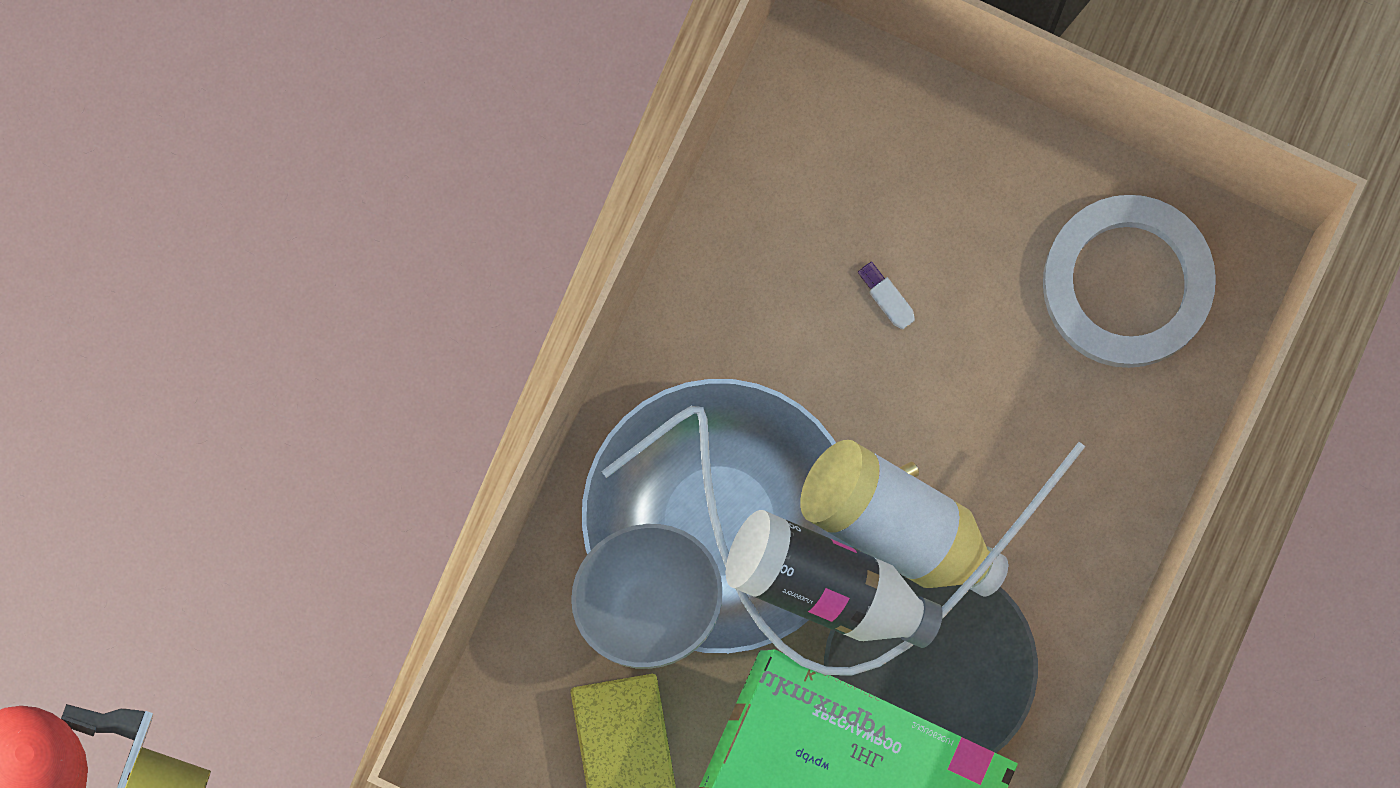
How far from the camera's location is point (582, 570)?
10.334ft

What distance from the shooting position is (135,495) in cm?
405.7

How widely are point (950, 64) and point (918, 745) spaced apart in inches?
18.32

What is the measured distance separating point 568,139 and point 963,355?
91.6cm

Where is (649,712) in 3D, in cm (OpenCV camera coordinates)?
(-3.3, 20.8, 318.3)

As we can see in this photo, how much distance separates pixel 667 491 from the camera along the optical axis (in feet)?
10.575

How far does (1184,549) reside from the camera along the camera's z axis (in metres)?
3.036

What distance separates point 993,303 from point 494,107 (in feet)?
3.095

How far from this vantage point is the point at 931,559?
3116 millimetres

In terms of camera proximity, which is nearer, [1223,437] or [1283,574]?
[1223,437]

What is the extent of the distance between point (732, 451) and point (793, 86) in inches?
9.77

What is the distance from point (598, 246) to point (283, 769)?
3.042ft

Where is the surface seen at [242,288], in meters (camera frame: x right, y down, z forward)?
(-0.382, -0.088, 4.075)

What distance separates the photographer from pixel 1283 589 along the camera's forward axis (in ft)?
13.274

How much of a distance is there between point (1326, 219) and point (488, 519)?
0.584 meters

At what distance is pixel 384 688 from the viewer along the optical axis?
159.06 inches

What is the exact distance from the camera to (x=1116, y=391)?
3.233 meters

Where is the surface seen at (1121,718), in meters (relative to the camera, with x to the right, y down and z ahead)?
(0.278, 0.214, 3.215)

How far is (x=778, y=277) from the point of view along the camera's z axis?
3242 mm

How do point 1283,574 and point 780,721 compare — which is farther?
point 1283,574
